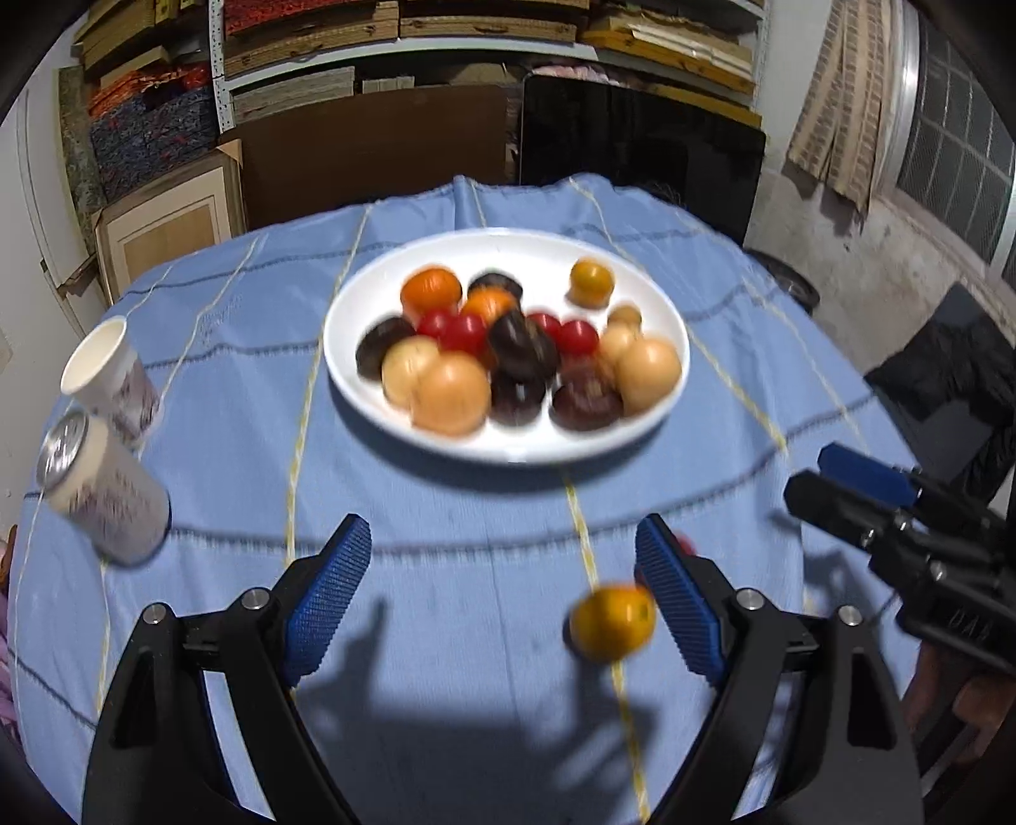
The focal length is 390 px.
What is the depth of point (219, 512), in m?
0.187
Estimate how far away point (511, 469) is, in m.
0.221
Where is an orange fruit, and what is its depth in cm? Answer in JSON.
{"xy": [435, 287], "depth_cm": 26.3}
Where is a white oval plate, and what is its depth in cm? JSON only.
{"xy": [538, 259], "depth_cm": 34.4}
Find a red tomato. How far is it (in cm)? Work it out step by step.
Pixel: (467, 330)
Opposite edges: (460, 351), (469, 312)
Size in pixels = √((469 − 460)² + (351 − 312)²) = 40 px
Actual size ≈ 2.2 cm
Depth = focal length × actual size / size in pixels = 390 × 2.2 / 40 = 21.5 cm
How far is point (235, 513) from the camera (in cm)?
18.8
